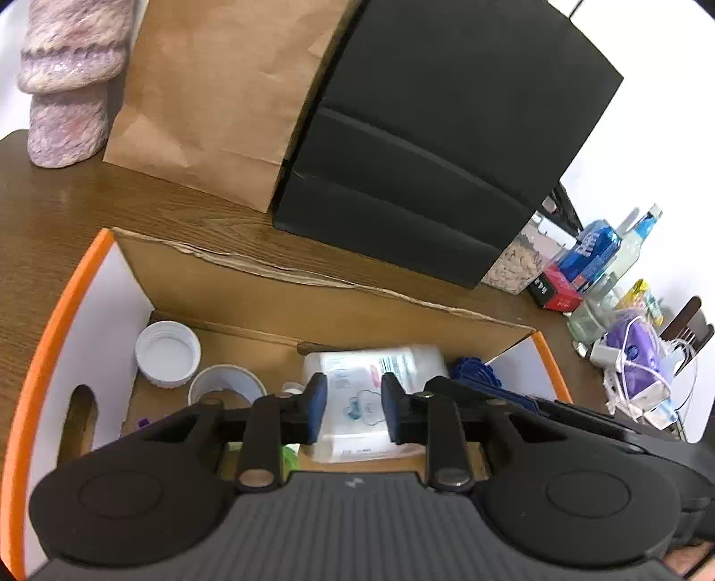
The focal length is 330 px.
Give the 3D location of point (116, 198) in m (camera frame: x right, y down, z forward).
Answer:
(-0.226, -0.094, 0.245)

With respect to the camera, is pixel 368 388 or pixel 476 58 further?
pixel 476 58

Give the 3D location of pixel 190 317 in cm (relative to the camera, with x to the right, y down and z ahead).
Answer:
(-11.0, 1.3, 20.2)

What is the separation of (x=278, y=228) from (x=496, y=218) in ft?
0.76

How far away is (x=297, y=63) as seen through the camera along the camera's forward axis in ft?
0.78

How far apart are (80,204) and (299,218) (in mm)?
222

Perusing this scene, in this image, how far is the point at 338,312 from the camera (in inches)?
8.47

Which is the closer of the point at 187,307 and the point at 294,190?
the point at 187,307

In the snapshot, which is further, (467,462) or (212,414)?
(212,414)

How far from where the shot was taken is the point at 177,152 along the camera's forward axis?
277 millimetres

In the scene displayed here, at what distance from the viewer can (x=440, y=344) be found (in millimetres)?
258

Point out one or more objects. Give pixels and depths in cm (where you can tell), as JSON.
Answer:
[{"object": "translucent white plastic bottle", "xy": [371, 393], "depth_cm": 18.3}, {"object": "orange-rimmed cardboard box", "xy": [49, 331]}]

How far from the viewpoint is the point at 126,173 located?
27.2 cm

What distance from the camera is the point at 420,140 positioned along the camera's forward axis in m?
0.27

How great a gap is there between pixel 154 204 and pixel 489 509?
0.33 metres

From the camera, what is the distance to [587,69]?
203mm

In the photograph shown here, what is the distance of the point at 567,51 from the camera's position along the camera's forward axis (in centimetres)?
19.4
